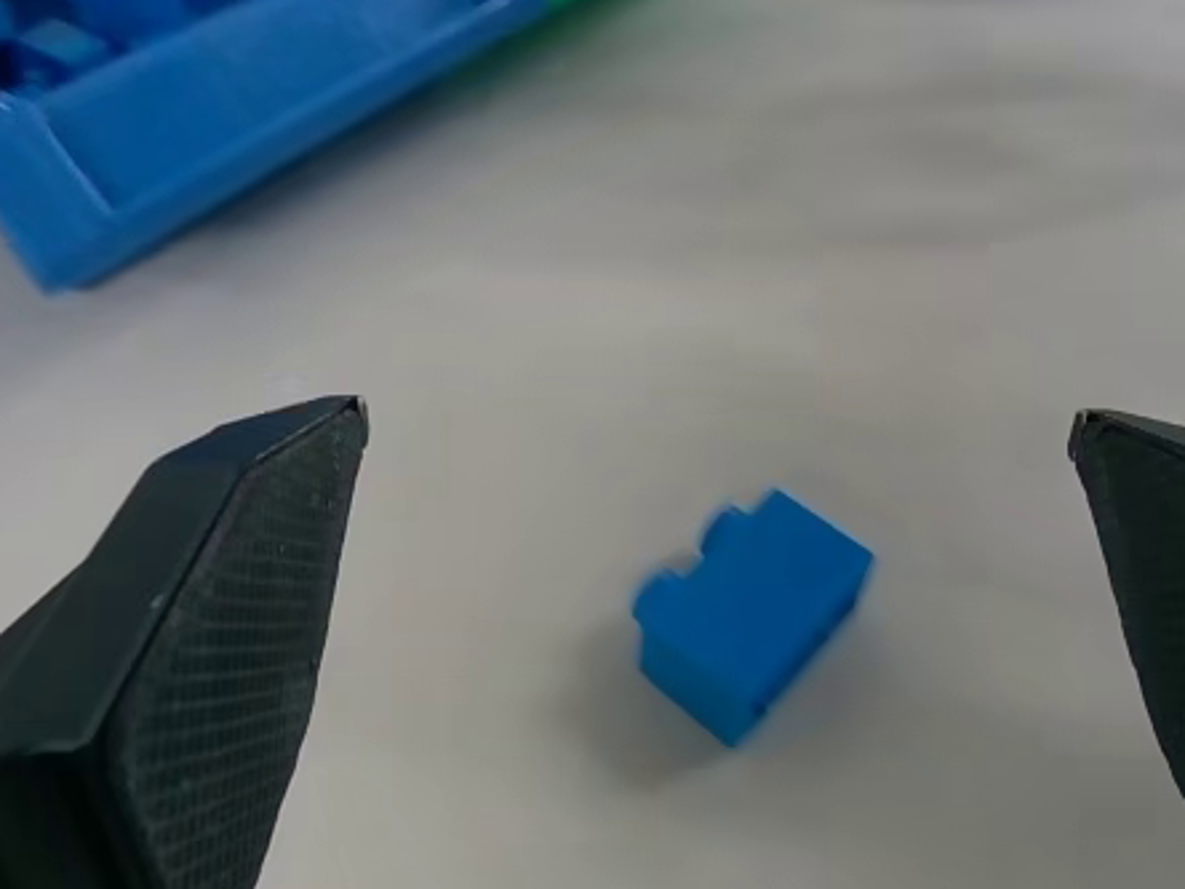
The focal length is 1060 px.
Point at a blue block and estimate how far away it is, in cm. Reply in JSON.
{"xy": [735, 626], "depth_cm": 14.6}
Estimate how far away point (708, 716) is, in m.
0.15
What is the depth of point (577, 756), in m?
0.14
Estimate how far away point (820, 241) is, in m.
0.22
